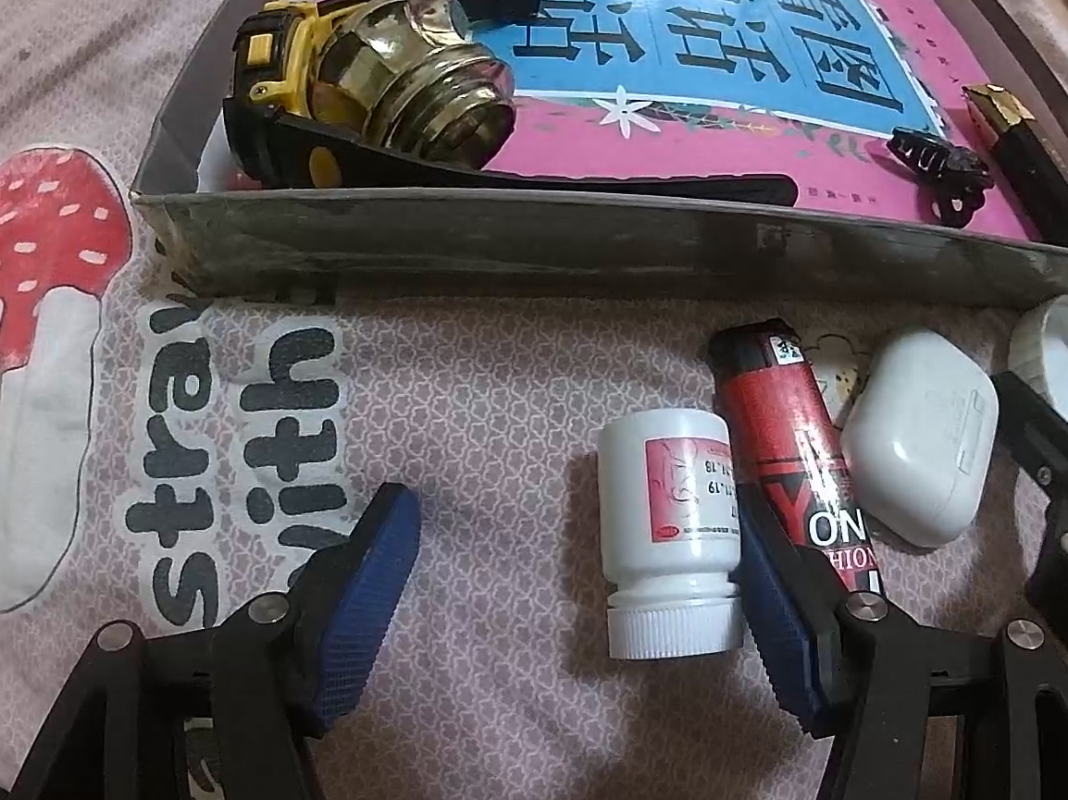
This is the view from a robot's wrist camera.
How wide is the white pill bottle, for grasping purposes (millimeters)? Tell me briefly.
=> About 26 millimetres, judging by the image.
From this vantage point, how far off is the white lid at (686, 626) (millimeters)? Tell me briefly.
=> Around 91 millimetres.
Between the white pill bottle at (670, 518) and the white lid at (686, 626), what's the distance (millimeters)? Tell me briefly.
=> Roughly 20 millimetres in a straight line.
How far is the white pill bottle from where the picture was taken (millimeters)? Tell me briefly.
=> It's 97 millimetres away.
